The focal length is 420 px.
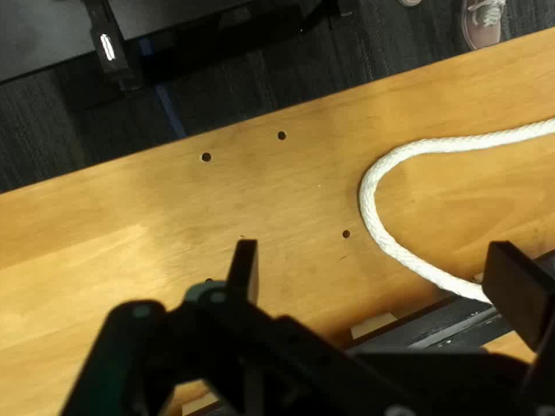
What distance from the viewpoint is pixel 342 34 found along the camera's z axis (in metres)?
1.239

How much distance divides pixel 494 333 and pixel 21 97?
116.3 cm

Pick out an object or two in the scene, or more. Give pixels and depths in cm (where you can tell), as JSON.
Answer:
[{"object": "black bar", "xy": [432, 326], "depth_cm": 48.1}, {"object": "white rope", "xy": [366, 199]}]

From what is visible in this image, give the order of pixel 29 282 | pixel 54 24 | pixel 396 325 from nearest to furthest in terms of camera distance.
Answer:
pixel 54 24
pixel 29 282
pixel 396 325

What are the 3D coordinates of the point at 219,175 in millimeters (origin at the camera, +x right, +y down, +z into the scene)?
(-59, -33, 441)

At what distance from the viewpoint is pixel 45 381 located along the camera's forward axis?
44.7 cm

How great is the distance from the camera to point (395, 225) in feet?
1.601

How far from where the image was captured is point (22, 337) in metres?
0.435

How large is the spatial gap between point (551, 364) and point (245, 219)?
38.4cm

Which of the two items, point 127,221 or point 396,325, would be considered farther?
point 396,325

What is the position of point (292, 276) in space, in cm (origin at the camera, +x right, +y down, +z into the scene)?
(1.7, 7.7, 47.5)

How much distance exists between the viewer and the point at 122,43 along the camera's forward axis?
1.127 ft

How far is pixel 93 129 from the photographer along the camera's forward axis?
1143 mm

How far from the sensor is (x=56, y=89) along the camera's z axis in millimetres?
1105

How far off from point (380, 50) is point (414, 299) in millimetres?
974

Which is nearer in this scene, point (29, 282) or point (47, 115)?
point (29, 282)

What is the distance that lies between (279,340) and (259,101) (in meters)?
1.183

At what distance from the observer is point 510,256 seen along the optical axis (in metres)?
0.140
